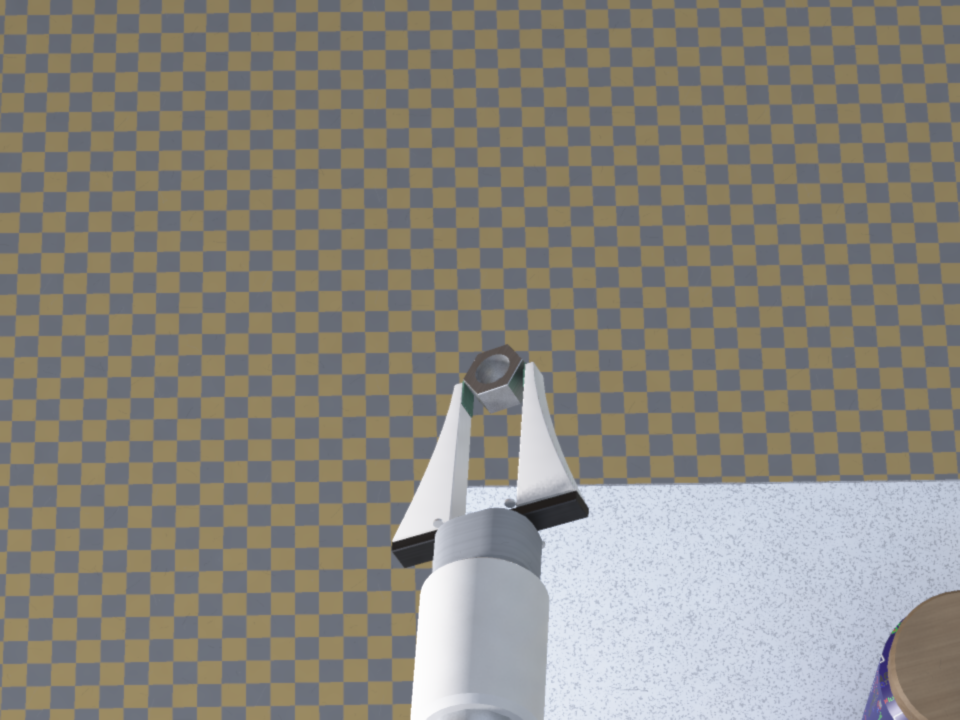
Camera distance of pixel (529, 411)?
162 cm
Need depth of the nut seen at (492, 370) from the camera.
166 cm
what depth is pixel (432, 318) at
281 cm
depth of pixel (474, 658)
151 cm
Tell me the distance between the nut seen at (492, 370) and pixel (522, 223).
119 cm
